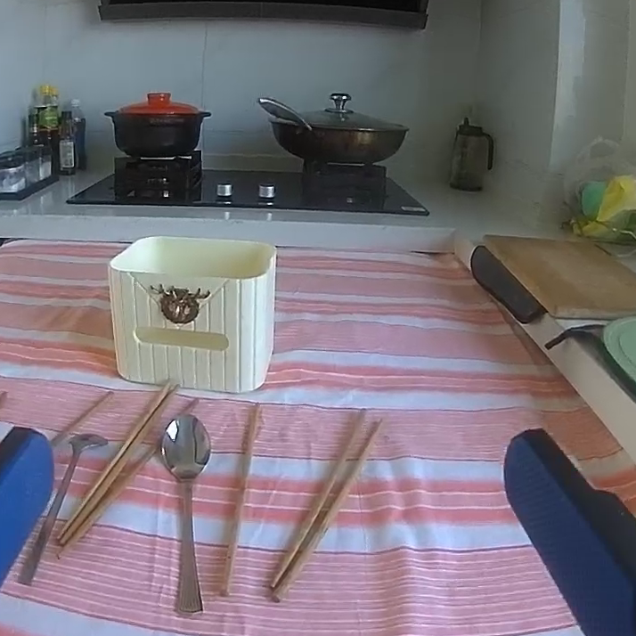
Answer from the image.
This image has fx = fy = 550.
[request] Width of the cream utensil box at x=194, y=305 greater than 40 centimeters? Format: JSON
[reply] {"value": false}
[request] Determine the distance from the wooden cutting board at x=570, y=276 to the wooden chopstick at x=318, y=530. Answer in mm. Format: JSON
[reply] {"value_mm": 536}
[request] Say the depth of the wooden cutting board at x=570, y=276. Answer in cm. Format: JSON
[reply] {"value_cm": 69.6}
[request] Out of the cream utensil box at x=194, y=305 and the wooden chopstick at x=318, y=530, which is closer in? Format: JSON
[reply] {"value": "wooden chopstick"}
